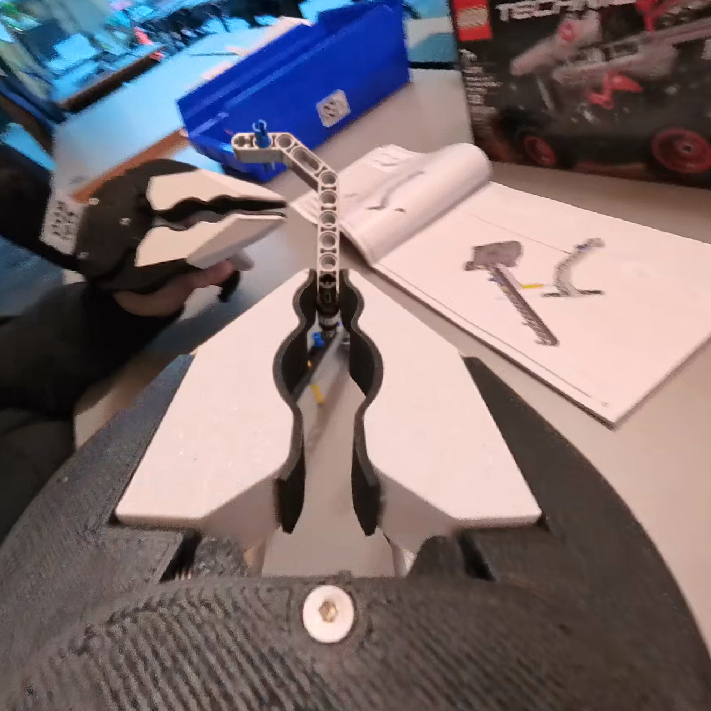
The estimated depth of the grey bent beam at (324, 209) from the camera is 14.7 cm.
Checking the surface at (365, 234) against the open instruction booklet at (539, 287), the one with less depth is the open instruction booklet at (539, 287).
The grey bent beam at (324, 209) and the blue pin at (259, 130) are 3.6 cm apart.
Between the blue pin at (259, 130) and the surface at (688, 277), the one more in the foreground is the blue pin at (259, 130).
